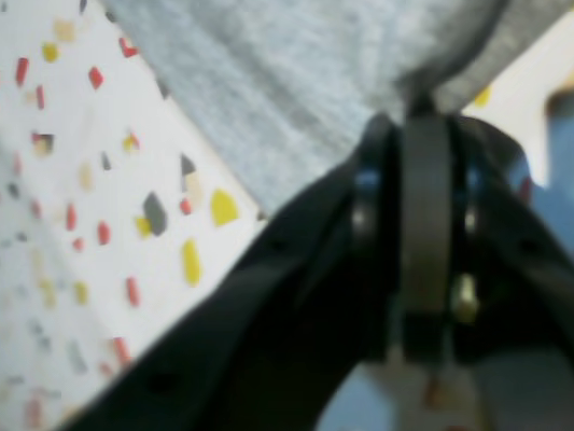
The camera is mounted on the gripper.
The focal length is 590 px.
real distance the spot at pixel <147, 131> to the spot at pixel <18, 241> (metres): 0.10
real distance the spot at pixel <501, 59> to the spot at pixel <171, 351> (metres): 0.08
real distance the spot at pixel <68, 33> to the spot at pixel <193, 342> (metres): 0.17
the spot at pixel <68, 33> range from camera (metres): 0.21
